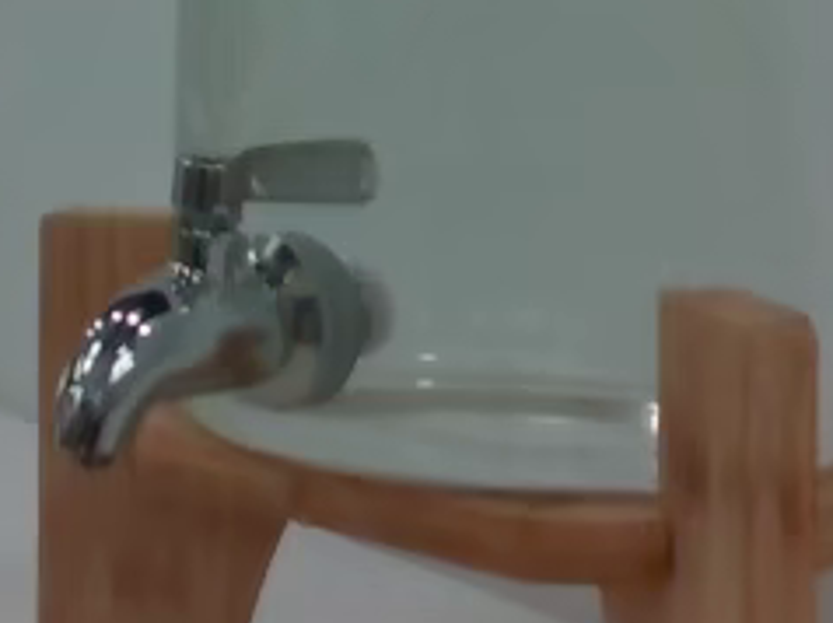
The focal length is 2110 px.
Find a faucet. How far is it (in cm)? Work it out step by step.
Pixel: (253, 313)
Edges: (110, 304), (372, 304)
Apparent size = 372 - 110 = 262 px
Physical size ~ 5.1 cm
Depth = focal length * physical size / apparent size = 2110 * 5.1 / 262 = 41.1 cm
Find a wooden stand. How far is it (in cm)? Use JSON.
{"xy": [159, 540], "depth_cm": 47.7}
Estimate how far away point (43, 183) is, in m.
0.890
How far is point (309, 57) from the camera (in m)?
0.409
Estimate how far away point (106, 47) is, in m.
0.851
